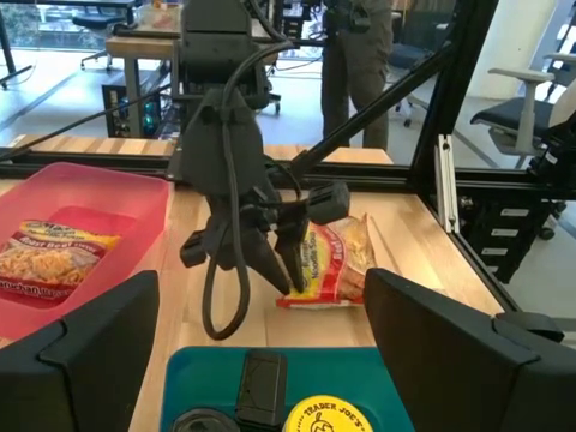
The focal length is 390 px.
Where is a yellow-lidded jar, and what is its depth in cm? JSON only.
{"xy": [322, 413], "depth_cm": 21.5}
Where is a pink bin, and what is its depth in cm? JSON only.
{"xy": [99, 199], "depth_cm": 56.8}
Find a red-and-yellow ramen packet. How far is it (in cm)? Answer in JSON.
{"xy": [51, 253], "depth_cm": 40.9}
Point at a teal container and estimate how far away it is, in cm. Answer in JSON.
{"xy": [343, 372], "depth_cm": 31.5}
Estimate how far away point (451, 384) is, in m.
0.072
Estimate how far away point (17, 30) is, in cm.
417.9
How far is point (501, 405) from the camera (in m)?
0.061
